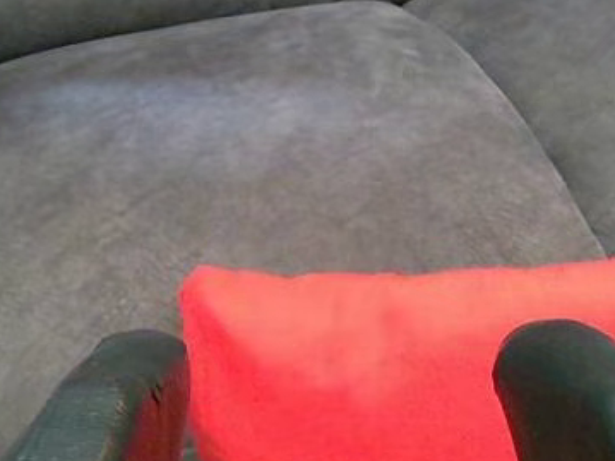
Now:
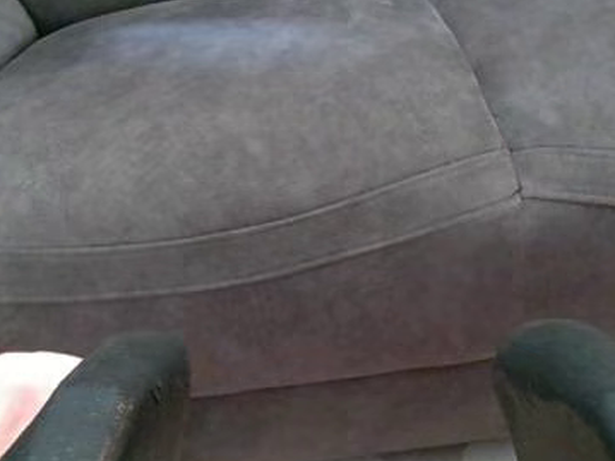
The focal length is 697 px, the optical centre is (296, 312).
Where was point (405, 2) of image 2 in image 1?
[434, 51]
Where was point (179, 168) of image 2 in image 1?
hidden
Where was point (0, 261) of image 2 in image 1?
out of view
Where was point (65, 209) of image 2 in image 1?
out of view
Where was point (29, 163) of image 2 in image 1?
out of view
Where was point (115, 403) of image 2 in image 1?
on the gripper
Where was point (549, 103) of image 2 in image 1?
out of view
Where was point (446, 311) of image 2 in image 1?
out of view
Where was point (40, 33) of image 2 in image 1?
out of view
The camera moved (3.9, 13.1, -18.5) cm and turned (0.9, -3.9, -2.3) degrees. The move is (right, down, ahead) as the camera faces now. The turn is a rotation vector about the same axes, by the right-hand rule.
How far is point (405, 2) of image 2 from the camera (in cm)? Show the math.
In image 1: (434, 51)
Lens distortion: small
Without the rotation = (434, 51) rotated by (-0.9, 3.9, 2.3) degrees = (493, 66)
Disparity in x = 493 - 405 = 88 px
Pixels from centre = 493 - 296 = 197 px
Depth = (focal length · move right - pixels from centre · move ahead) / disparity = (697 · 3.9 - 197 · (-18.5)) / 88 = (2718.3 - (-3644.5)) / 88 = 6362.8 / 88 = 72.3 cm
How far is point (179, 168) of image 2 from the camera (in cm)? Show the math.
In image 1: hidden, so can't triangulate
Depth by eye ≈ 53.9 cm
